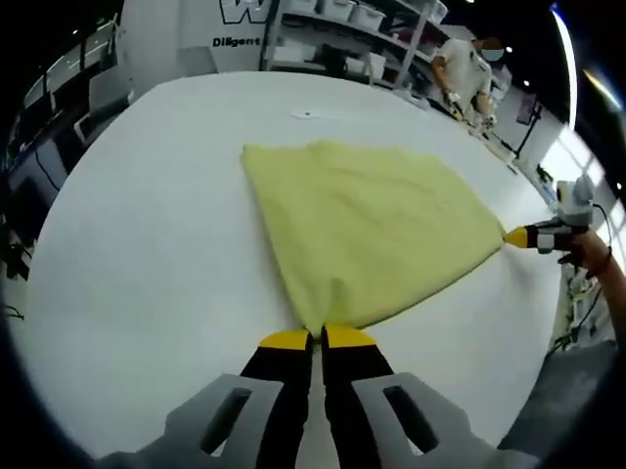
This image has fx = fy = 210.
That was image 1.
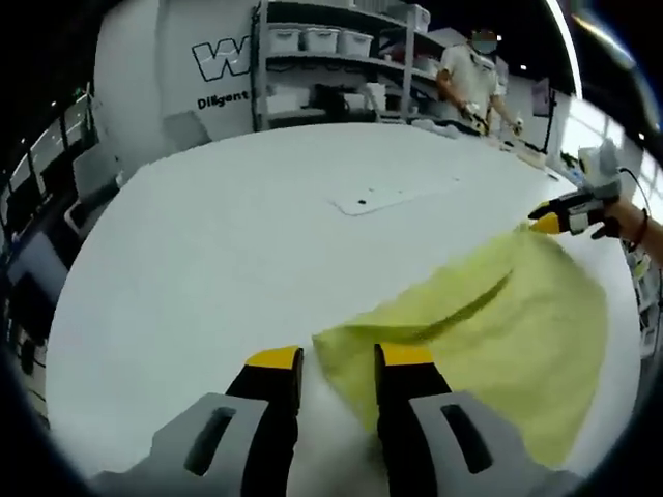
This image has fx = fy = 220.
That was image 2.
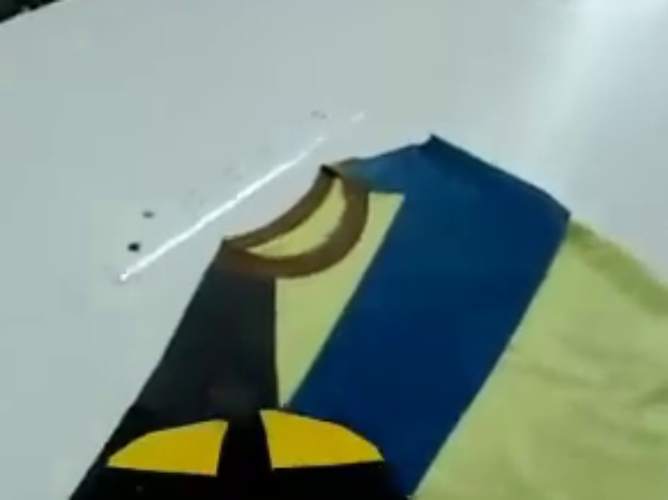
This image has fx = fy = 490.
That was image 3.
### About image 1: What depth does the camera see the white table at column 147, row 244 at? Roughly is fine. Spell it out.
fourteen centimetres

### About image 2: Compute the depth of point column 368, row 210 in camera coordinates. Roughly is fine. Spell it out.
twenty-six centimetres

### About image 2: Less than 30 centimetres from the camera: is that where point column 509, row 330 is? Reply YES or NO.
YES

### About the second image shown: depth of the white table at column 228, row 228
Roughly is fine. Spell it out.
twenty-three centimetres

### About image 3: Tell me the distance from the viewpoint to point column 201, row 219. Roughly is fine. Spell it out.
thirty-seven centimetres

